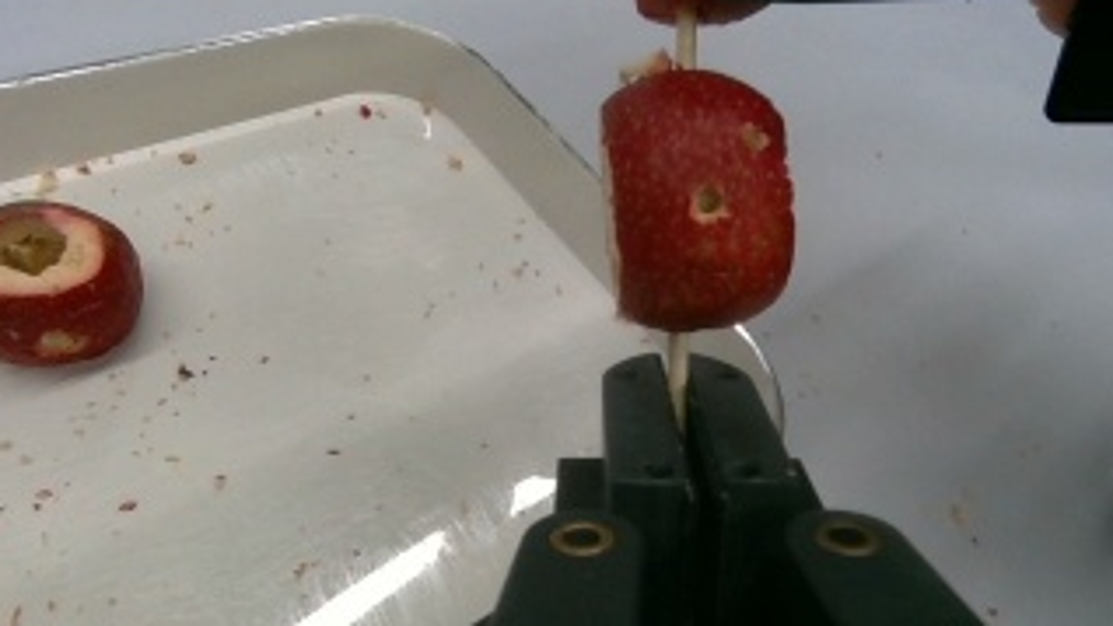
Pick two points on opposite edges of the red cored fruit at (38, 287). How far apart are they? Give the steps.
Actual size ≈ 2.8 cm
Opposite edges: (38, 204), (38, 365)
Apparent size = 365 − 204 = 161 px
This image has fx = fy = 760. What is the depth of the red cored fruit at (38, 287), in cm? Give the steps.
Depth = focal length × actual size ÷ apparent size = 760 × 2.8 ÷ 161 = 13.2 cm
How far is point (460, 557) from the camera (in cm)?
13.7
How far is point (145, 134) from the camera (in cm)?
16.6
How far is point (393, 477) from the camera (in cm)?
14.1
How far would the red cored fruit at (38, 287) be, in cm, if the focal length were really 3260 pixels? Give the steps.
Depth = focal length × actual size ÷ apparent size = 3260 × 2.8 ÷ 161 = 56.7 cm
